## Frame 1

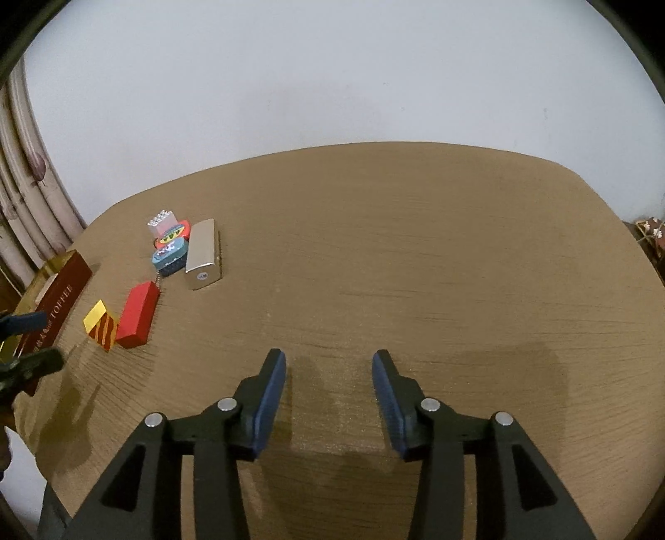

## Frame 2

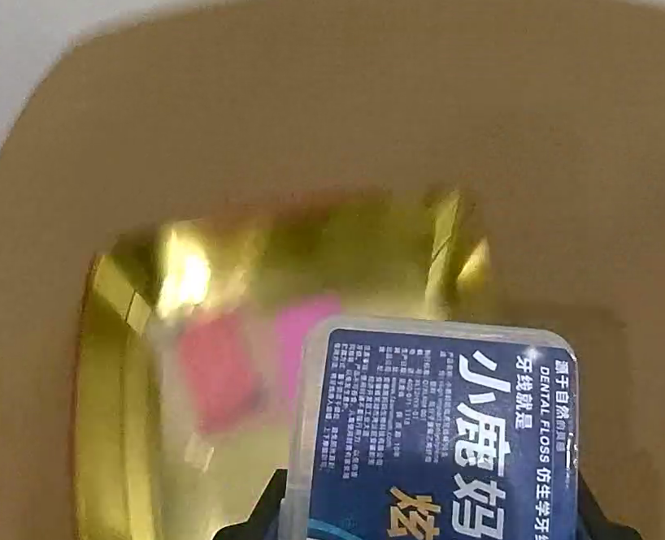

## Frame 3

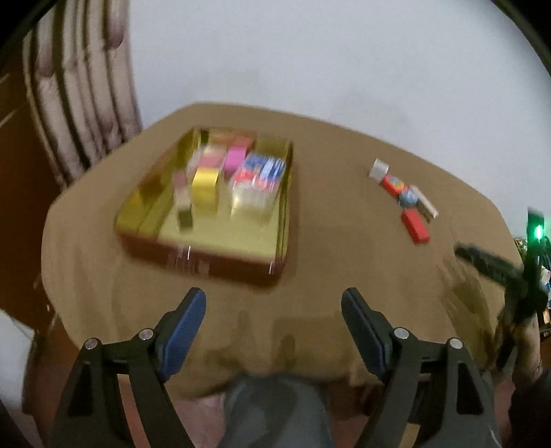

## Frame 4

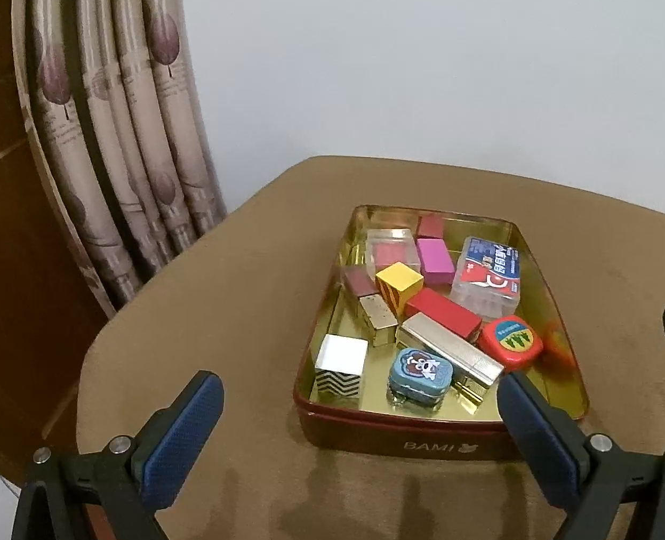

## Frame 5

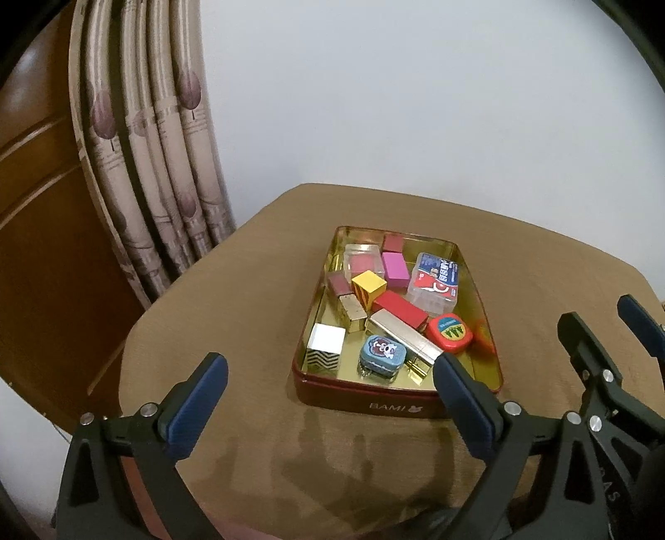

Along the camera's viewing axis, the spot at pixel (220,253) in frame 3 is eighteen centimetres out.
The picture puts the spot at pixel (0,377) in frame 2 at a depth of twenty-six centimetres.
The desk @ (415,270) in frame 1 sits sixteen centimetres from the camera.
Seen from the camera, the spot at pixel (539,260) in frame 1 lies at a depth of fourteen centimetres.
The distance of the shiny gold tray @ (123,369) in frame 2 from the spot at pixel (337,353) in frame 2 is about seventeen centimetres.
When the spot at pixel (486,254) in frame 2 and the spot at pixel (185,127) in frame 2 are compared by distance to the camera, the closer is the spot at pixel (486,254) in frame 2.
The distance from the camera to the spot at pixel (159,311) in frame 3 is nineteen centimetres.
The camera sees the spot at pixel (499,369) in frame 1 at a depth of eleven centimetres.
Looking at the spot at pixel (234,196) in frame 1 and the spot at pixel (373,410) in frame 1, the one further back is the spot at pixel (234,196) in frame 1.
